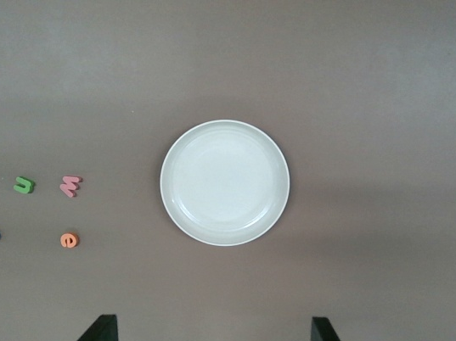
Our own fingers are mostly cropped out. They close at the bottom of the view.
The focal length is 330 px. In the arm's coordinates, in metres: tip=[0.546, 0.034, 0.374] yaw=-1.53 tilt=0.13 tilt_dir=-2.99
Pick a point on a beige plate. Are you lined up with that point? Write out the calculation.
Beige plate: at (224, 181)
Where the gripper would land: (226, 185)
Gap right in the image ≈ -0.002 m
Gap up in the image ≈ 0.006 m
Image right, in the arm's axes = (cos(yaw), sin(yaw)) = (cos(-1.53), sin(-1.53)) = (0.041, -0.999)
Image up, in the arm's axes = (-sin(yaw), cos(yaw)) = (0.999, 0.041)
Move = gap right × image right + gap up × image up = -0.002 × (0.041, -0.999) + 0.006 × (0.999, 0.041) = (0.006, 0.002) m
Target = tip + move = (0.546, 0.034) + (0.006, 0.002) = (0.552, 0.036) m
Length of the move = √(0.006² + 0.002²) = 0.006 m
Lined up (within 0.02 m)? 0.006 < 0.02, so yes
